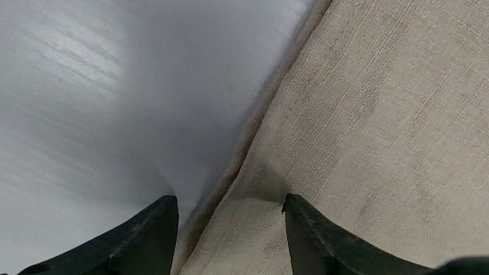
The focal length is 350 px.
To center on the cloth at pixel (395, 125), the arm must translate right.
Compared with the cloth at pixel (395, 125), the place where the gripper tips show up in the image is lower.
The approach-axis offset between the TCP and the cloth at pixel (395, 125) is 2.0cm.
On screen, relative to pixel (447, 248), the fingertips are higher.
